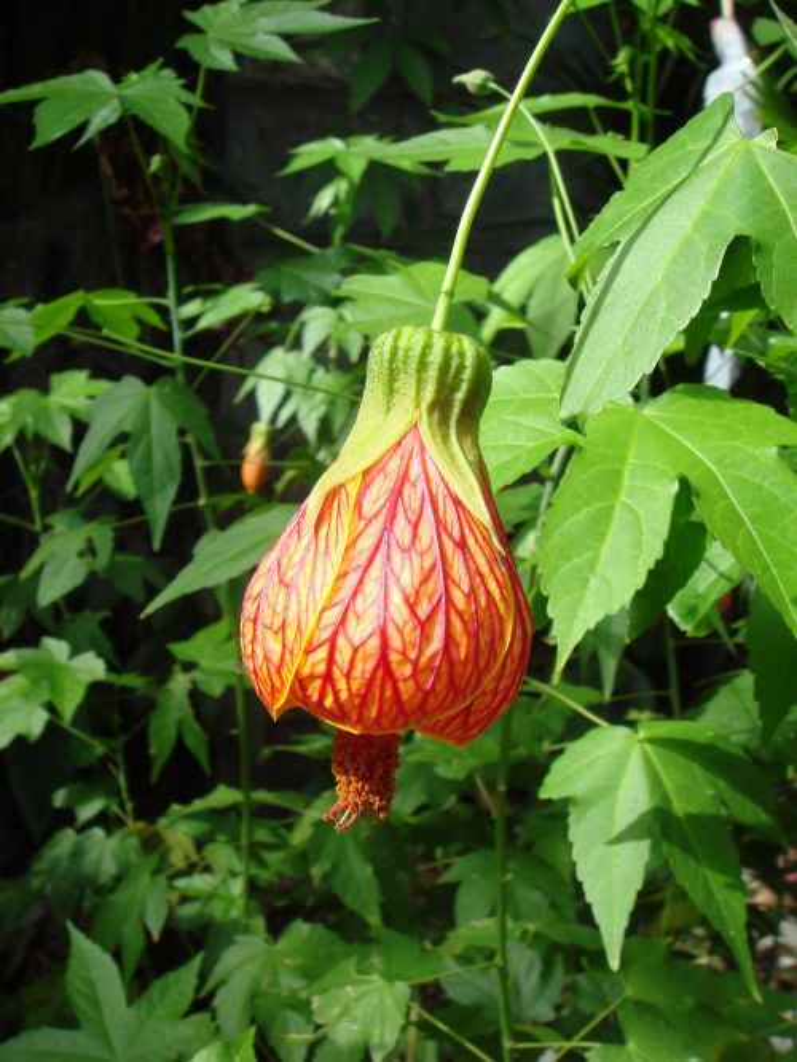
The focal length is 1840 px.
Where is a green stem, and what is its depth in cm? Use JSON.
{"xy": [502, 884], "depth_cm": 29.8}
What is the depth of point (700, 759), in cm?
30.1
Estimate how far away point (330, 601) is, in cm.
21.3
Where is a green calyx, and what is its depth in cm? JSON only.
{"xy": [424, 402], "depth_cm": 23.2}
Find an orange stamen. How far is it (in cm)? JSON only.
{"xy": [362, 777], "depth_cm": 22.7}
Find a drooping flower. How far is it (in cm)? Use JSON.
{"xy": [394, 574], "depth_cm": 21.3}
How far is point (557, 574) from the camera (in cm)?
23.0
